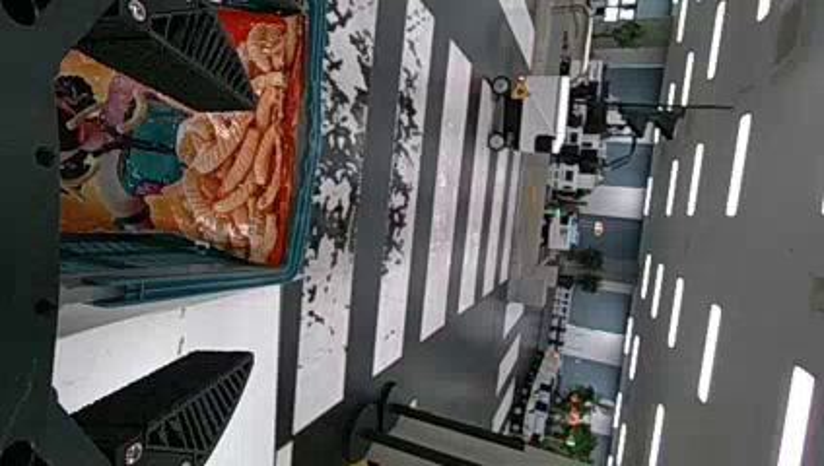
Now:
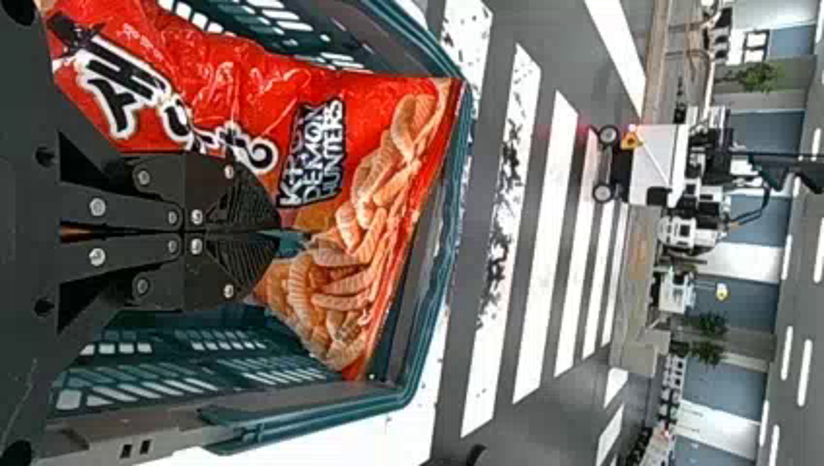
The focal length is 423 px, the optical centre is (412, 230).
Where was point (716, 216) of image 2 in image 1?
[594, 162]
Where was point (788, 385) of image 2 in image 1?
[645, 302]
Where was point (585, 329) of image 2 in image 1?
[485, 269]
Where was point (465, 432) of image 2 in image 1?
[376, 371]
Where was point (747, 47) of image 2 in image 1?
[621, 5]
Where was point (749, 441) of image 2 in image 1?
[617, 352]
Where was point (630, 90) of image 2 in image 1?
[521, 43]
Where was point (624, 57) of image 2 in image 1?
[515, 10]
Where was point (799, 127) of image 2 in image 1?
[660, 81]
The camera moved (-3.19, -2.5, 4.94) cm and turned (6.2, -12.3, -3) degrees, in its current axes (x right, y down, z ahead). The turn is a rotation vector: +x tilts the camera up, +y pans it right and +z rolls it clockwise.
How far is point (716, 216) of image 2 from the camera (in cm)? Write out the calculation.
In image 1: (594, 162)
Lens distortion: small
Corrected for the turn = (594, 162) rotated by (-6.2, 12.3, 3) degrees = (714, 216)
Shift in x = 714 - 716 = -2 px, too small to triangulate
Estimated depth ≈ 799.8 cm
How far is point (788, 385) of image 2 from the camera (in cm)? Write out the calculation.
In image 1: (645, 302)
Lens distortion: small
Corrected for the turn = (645, 302) rotated by (-6.2, 12.3, 3) degrees = (785, 384)
Shift in x = 785 - 788 = -3 px, too small to triangulate
Estimated depth ≈ 905.5 cm
